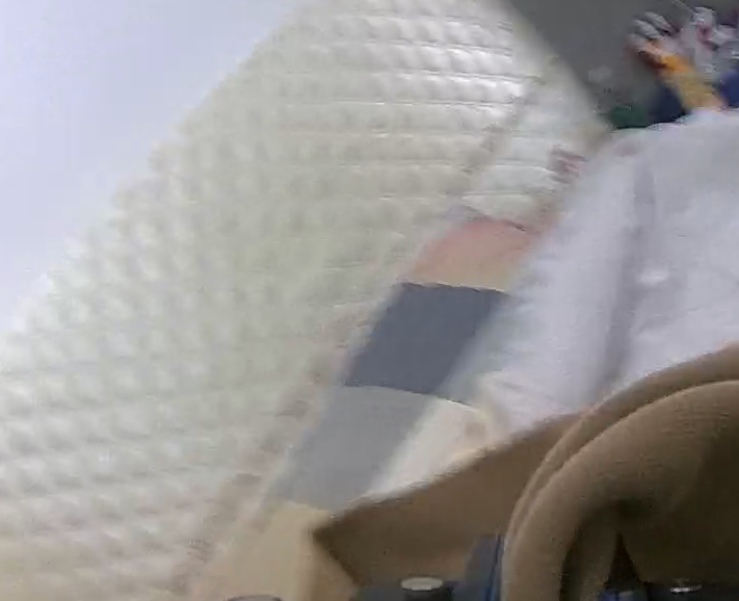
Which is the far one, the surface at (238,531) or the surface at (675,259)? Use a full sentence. Of the pair the surface at (238,531) and the surface at (675,259), the one farther out is the surface at (238,531).
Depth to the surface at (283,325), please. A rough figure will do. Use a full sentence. The surface at (283,325) is at a depth of 106 cm.
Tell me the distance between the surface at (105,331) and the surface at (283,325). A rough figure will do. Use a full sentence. Measured point to point, the surface at (105,331) and the surface at (283,325) are 25 cm apart.
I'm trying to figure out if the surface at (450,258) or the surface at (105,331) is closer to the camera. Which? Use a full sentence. Of the surface at (450,258) and the surface at (105,331), the camera is closer to the surface at (105,331).
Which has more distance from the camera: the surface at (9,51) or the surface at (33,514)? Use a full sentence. Comparing how far the surface at (33,514) and the surface at (9,51) are from the camera, the farther is the surface at (9,51).
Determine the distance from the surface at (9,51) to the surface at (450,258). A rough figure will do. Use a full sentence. The surface at (9,51) and the surface at (450,258) sit about 80 cm from each other.
